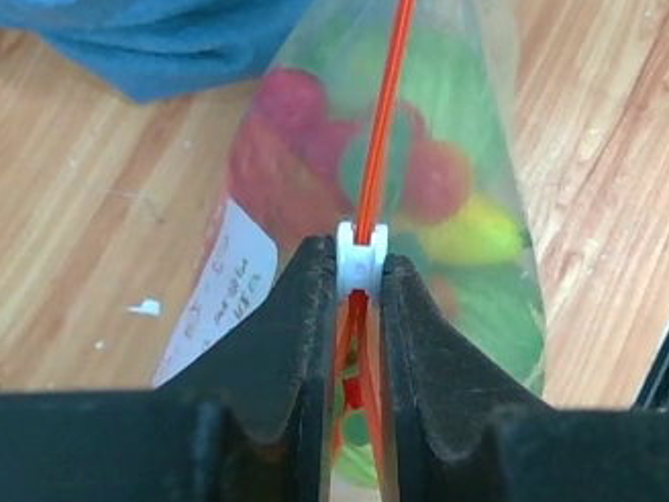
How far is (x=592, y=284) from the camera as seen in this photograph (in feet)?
1.28

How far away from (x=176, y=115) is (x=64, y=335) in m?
0.12

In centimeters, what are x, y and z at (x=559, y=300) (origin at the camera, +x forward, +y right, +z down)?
(39.0, 11.0, 2.4)

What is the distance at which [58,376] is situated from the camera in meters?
0.39

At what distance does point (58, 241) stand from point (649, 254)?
0.29 metres

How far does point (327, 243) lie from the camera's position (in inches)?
5.73

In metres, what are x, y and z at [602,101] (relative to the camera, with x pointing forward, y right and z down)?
(0.397, 0.137, -0.076)

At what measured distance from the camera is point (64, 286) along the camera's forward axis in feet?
1.28

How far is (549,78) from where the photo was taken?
398 millimetres

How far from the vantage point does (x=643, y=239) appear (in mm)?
392

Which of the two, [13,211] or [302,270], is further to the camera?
[13,211]

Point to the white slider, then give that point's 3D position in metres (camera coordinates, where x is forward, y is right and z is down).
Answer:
[362, 256], at (0.140, 0.005, 0.001)

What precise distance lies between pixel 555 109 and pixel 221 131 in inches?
6.66

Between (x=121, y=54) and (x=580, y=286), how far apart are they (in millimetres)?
247

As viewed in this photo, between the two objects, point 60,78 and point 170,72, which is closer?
point 170,72

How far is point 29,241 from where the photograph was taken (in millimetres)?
392

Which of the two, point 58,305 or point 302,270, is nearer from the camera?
point 302,270

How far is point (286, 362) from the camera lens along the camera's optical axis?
0.299 feet
